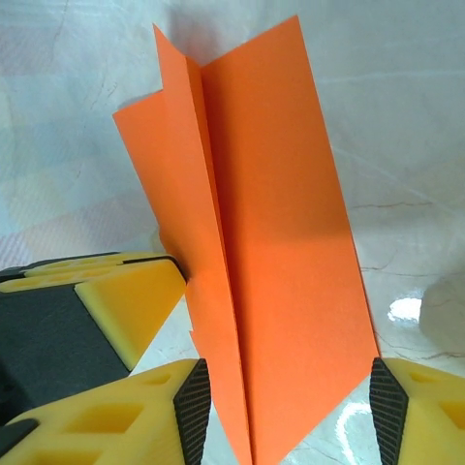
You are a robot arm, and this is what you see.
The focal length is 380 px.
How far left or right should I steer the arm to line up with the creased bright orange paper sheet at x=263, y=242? 0.8 cm left.
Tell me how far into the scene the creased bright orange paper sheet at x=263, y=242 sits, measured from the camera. Approx. 12.1 cm.
